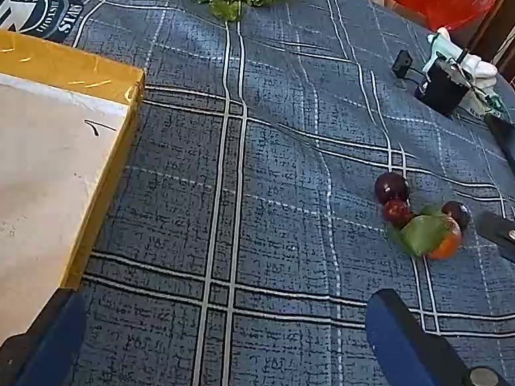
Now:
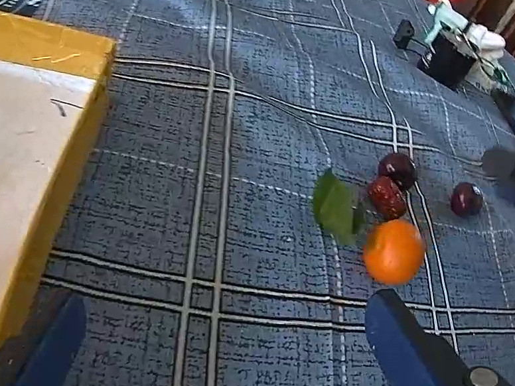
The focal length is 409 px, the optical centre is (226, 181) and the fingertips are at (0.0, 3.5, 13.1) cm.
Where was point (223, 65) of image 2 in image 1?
[237, 94]
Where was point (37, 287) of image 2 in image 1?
[79, 282]
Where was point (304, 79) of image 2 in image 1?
[309, 108]
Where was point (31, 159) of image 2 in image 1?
[69, 173]
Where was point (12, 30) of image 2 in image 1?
[48, 56]
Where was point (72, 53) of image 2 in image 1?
[104, 79]
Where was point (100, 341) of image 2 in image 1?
[132, 329]
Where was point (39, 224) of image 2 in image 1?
[85, 230]
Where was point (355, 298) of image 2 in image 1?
[352, 299]
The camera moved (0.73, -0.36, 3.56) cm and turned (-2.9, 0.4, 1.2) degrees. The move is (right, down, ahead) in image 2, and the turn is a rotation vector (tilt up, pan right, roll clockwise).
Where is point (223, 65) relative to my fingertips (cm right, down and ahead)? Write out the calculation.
In image 1: (237, 94)
Lens distortion: small
Corrected for the turn = (237, 94) rotated by (2.9, -0.4, -1.2) degrees = (232, 72)
Shift in x = 232 - 223 = 9 px, too small to triangulate
Estimated depth ~ 31.0 cm
Right of the camera ~ -0.2 cm
Down from the camera ~ -9.0 cm
From the fingertips = (right, down, depth) - fingertips = (-0.2, -9.0, 31.0) - (0.0, 3.5, 13.1) = (-0.2, -12.5, 17.9) cm
Between the fingers? no
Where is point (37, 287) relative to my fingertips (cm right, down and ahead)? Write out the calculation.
In image 1: (79, 282)
Lens distortion: too large to triangulate
Estimated depth ~ 16.0 cm
Right of the camera ~ -8.2 cm
Down from the camera ~ 4.6 cm
From the fingertips = (right, down, depth) - fingertips = (-8.2, 4.6, 16.0) - (0.0, 3.5, 13.1) = (-8.2, 1.1, 2.9) cm
Between the fingers? no
